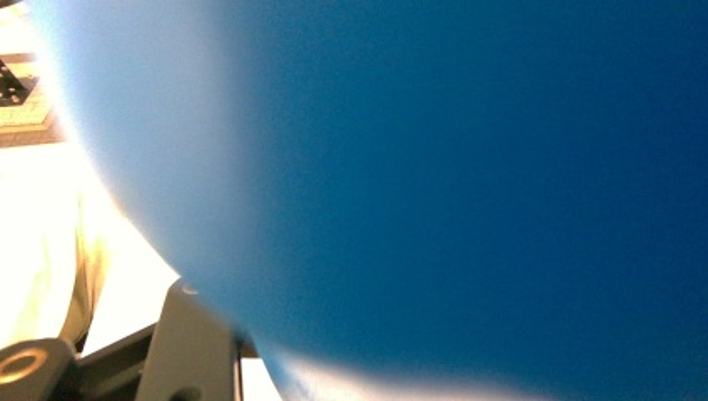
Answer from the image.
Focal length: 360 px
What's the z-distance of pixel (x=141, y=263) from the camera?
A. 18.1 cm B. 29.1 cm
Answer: A
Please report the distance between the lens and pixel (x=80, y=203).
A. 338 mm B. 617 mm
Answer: A
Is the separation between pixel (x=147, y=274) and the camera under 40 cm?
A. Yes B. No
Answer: A
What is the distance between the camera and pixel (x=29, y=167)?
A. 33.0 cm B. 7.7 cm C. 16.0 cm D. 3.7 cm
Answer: A
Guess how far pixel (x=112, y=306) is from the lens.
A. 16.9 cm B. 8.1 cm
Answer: A
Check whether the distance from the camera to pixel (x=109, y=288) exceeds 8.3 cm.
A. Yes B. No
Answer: A
